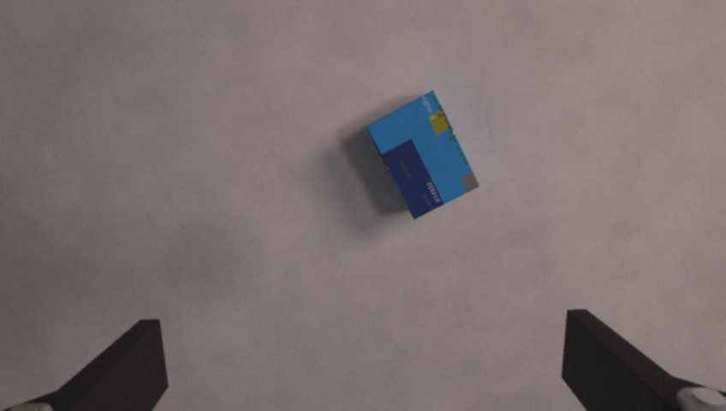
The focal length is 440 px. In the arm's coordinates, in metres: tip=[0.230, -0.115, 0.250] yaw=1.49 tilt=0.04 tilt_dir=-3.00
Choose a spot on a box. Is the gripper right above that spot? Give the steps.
Box: at (423, 155)
Where the gripper would land: (363, 215)
Error right in the picture ≈ 0.035 m
Error up in the picture ≈ 0.040 m
Picture right, in the arm's axes = (cos(yaw), sin(yaw)) = (cos(1.49), sin(1.49)) = (0.081, 0.997)
Picture up, in the arm's axes = (-sin(yaw), cos(yaw)) = (-0.997, 0.081)
Move = error right · picture right + error up · picture up = 0.035 · (0.081, 0.997) + 0.040 · (-0.997, 0.081) = (-0.037, 0.038) m
Goal = tip + move = (0.230, -0.115) + (-0.037, 0.038) = (0.193, -0.077) m
Distance to move = √((-0.037)² + 0.038²) = 0.053 m
Lined up (within 0.02 m)? 0.053 ≥ 0.02, so no
